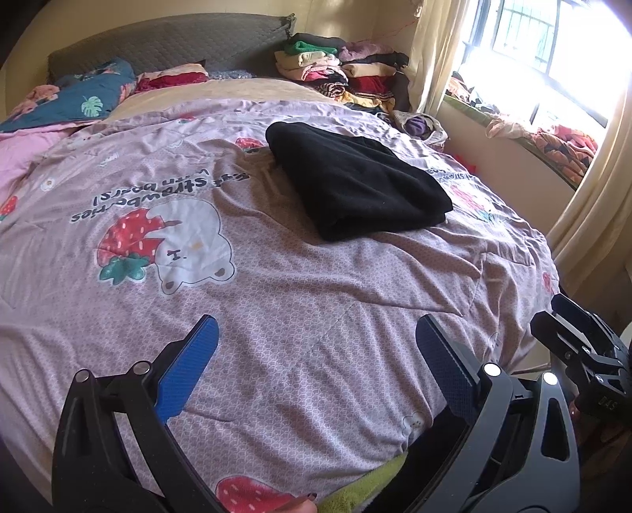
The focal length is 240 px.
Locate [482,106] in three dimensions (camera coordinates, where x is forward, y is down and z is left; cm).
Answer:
(130.5, -113.4, -130.6)

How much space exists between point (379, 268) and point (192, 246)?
18.5 centimetres

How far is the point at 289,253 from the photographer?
0.753ft

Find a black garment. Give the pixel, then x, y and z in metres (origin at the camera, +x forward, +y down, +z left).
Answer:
(355, 181), at (0.258, -0.077, -0.044)

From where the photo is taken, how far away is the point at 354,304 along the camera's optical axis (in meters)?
0.203

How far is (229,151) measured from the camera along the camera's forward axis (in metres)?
0.378

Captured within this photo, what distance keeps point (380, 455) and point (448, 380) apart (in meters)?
0.109

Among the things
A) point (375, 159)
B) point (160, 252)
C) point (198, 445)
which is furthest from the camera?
point (375, 159)

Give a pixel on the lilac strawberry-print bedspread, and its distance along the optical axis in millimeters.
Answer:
[276,296], 192 millimeters

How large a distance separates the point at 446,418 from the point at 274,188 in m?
0.319

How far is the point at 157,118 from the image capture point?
0.446m

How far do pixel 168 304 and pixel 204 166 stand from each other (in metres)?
0.244

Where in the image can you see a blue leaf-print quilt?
(79, 99)

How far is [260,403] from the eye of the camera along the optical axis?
0.446 ft

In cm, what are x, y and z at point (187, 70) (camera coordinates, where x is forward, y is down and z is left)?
(115.9, -125.7, 88.5)

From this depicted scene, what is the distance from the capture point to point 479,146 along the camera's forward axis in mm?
1357

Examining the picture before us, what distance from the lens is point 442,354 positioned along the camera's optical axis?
8.0 centimetres

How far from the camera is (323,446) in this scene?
121mm

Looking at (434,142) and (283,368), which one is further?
(434,142)

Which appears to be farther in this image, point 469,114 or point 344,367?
point 469,114
